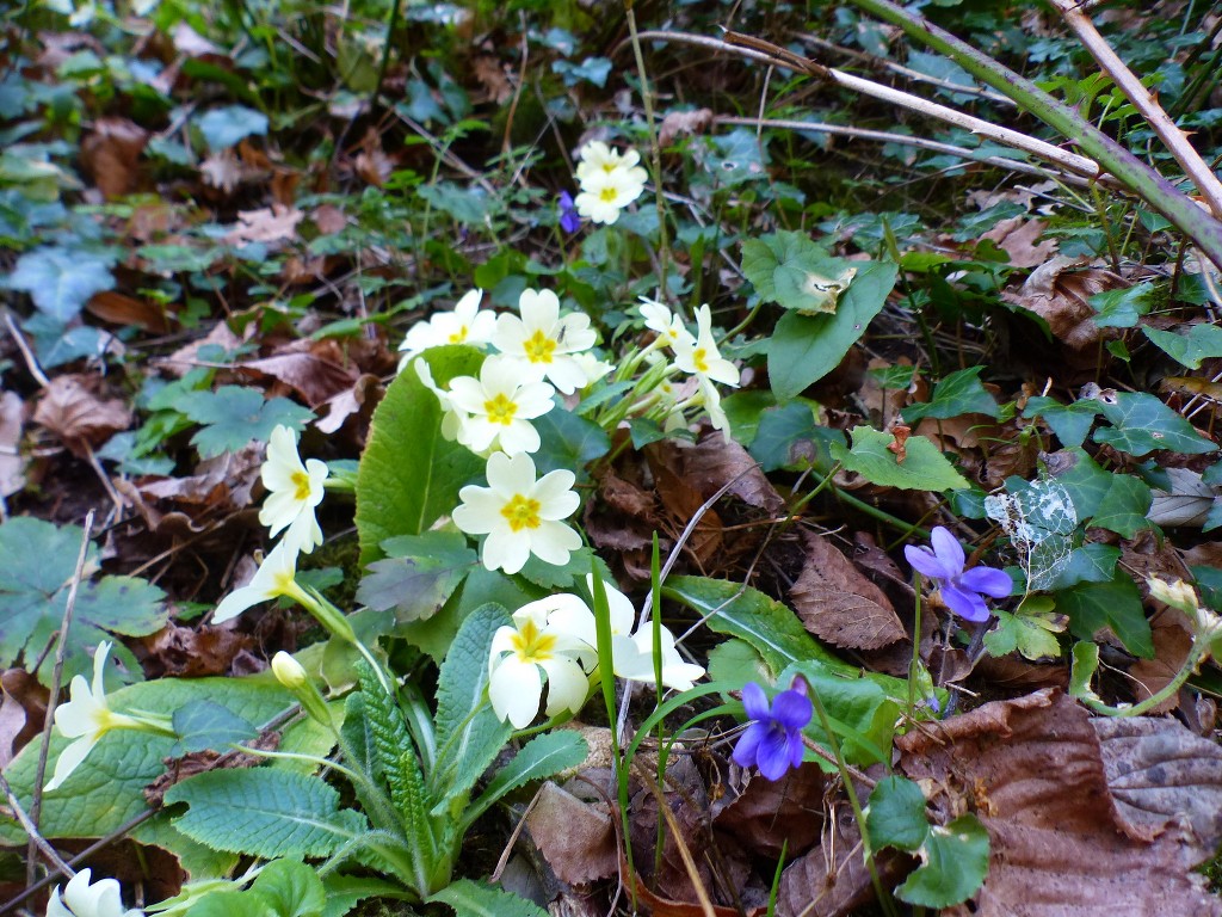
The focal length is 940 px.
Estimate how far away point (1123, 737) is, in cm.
21.0
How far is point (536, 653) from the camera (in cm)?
21.3
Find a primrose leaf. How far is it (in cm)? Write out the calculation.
Pixel: (413, 456)
Edges: (376, 559), (450, 346)
Size in the image = √((450 - 376)² + (559 - 346)²) = 225 px
Physical size ≈ 7.0 cm
Distance from the camera = focal length × physical size / size in the image = 940 × 7.0 / 225 = 29.2 cm
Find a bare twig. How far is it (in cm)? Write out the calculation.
Pixel: (55, 697)
Edges: (26, 880), (92, 510)
Size in the image = √((92 - 26)² + (880 - 510)²) = 376 px
Physical size ≈ 10.0 cm
Distance from the camera = focal length × physical size / size in the image = 940 × 10.0 / 376 = 25.0 cm
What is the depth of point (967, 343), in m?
0.324
